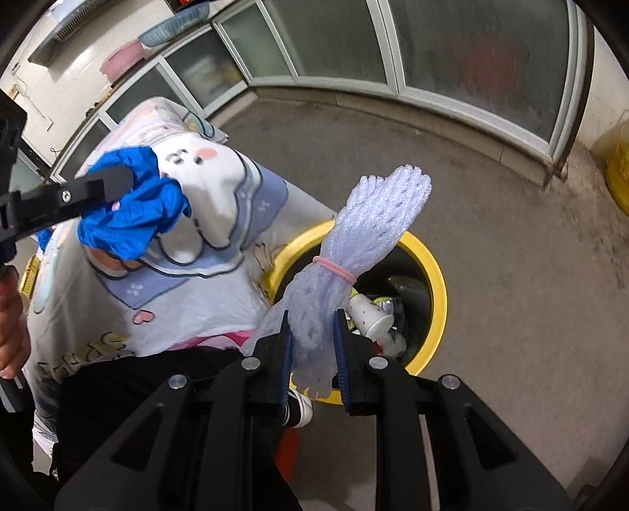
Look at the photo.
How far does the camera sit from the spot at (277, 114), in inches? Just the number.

46.9

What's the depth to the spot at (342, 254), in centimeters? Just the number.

13.7

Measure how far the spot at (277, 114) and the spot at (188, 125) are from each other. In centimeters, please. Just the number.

64.8

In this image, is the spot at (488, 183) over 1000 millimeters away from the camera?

no

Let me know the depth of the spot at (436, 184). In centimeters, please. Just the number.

66.8

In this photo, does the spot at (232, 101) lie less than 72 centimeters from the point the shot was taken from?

no

